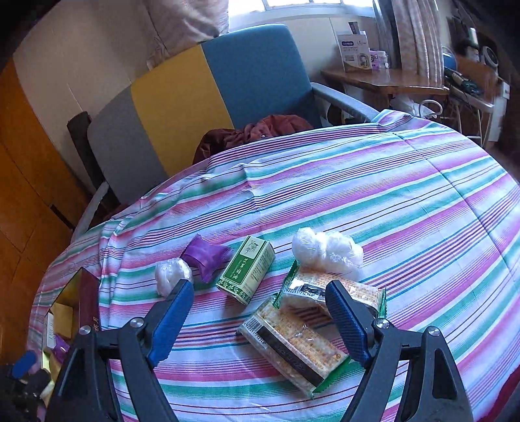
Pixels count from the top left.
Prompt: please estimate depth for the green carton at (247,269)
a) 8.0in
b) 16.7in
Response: a

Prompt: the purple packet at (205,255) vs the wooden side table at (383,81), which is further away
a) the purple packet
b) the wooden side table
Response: b

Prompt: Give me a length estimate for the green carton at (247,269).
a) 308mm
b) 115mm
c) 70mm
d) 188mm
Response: c

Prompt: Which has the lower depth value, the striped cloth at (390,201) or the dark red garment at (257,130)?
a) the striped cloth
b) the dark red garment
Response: a

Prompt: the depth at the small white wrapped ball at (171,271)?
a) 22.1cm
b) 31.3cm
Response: a

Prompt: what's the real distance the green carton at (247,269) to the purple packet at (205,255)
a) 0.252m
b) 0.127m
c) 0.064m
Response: c

